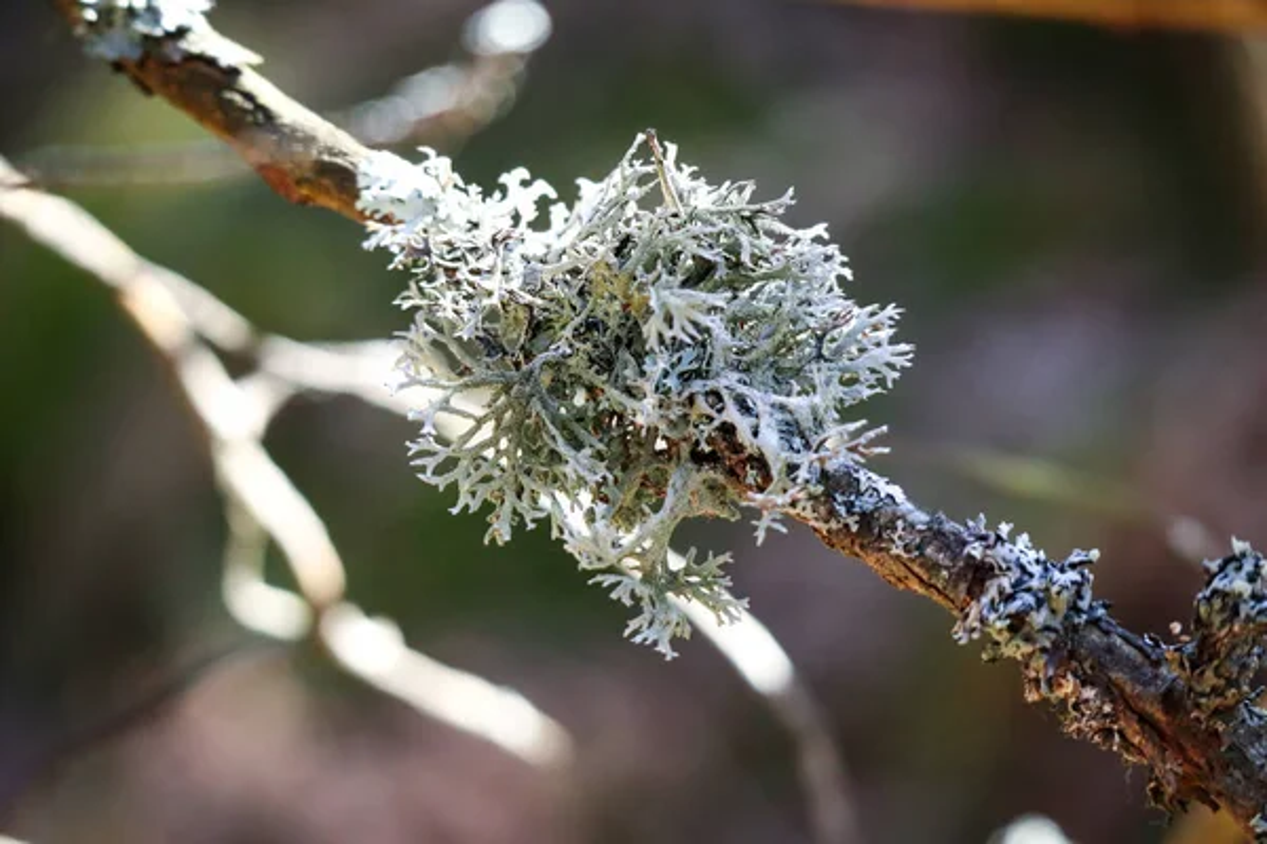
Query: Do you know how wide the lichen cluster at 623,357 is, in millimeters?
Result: Maybe 50 mm.
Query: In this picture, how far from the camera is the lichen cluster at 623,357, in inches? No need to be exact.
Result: Looks like 7 in.
